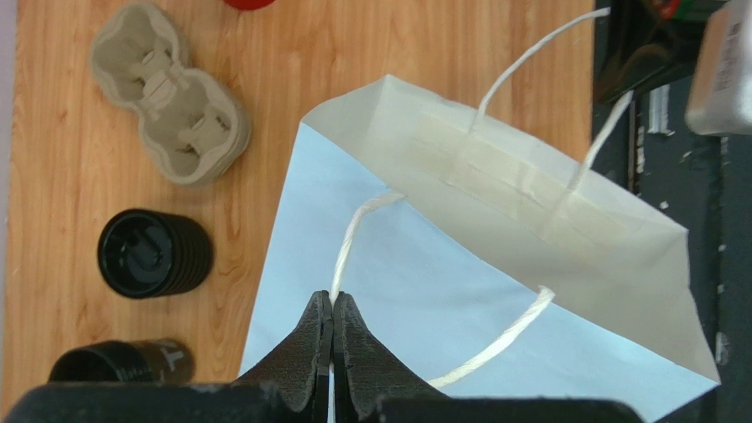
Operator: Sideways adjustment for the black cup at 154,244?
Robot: It's 0.186 meters left.
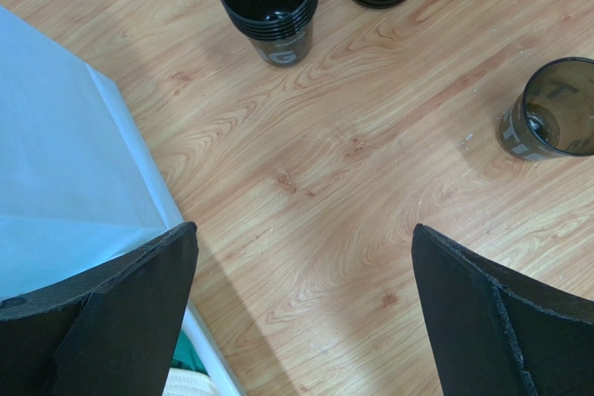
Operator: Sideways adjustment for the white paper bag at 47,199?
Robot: It's 0.151 meters left.
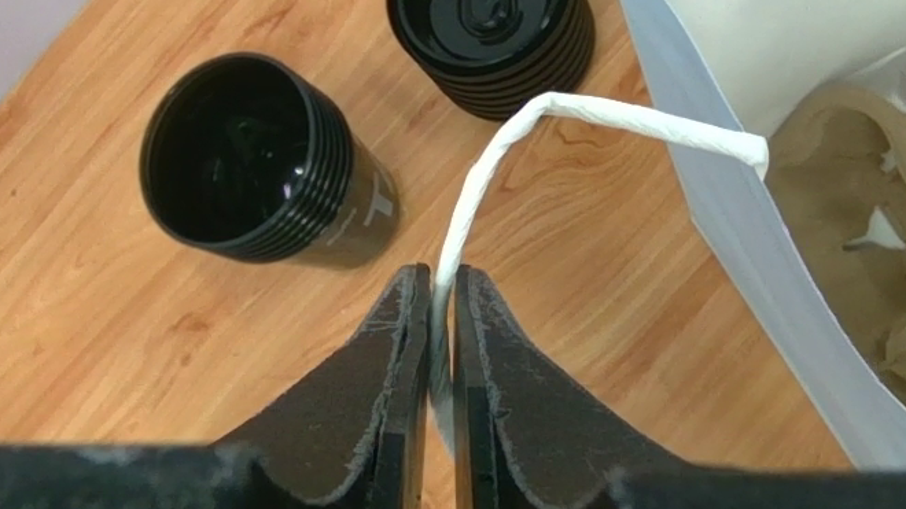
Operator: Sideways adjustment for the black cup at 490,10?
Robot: It's 0.021 meters right.
